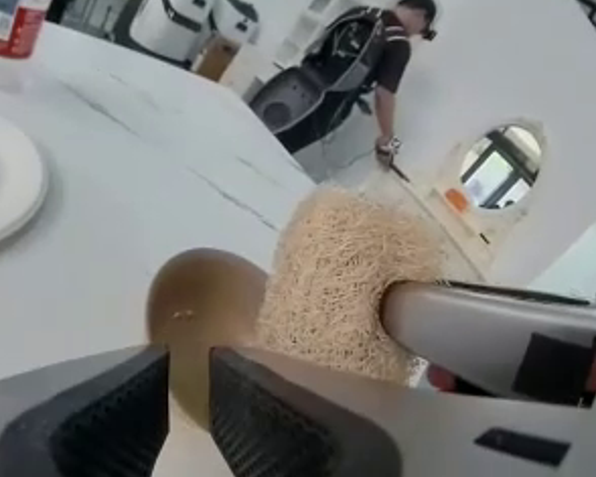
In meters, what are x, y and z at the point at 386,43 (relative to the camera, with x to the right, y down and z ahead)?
(0.515, -0.974, 1.462)

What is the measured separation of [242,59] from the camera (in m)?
2.25

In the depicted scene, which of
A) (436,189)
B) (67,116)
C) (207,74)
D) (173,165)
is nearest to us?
(67,116)

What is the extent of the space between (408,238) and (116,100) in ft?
1.19

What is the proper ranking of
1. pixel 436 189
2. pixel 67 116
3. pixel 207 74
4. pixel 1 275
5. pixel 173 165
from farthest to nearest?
pixel 207 74 → pixel 436 189 → pixel 173 165 → pixel 67 116 → pixel 1 275

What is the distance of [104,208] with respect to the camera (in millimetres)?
201

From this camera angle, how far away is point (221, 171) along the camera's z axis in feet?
1.24

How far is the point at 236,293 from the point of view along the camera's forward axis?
0.20m

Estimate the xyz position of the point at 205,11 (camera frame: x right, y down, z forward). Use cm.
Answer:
(-68.9, -202.0, 219.1)

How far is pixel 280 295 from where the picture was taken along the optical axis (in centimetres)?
12.7

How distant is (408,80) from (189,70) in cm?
192.1

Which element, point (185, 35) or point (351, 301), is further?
point (185, 35)

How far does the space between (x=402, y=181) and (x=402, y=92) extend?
81.4 cm

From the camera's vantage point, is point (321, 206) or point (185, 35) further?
point (185, 35)

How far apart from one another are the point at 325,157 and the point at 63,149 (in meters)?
2.40

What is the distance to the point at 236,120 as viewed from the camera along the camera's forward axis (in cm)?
55.2

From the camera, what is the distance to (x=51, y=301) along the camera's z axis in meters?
0.13

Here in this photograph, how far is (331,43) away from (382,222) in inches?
68.67

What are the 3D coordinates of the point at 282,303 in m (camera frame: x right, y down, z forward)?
(-0.006, 0.026, 0.126)

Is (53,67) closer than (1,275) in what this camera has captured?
No

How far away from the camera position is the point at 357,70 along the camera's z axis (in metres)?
1.47

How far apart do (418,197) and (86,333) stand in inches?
72.92

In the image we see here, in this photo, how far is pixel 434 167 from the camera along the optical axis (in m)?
2.09
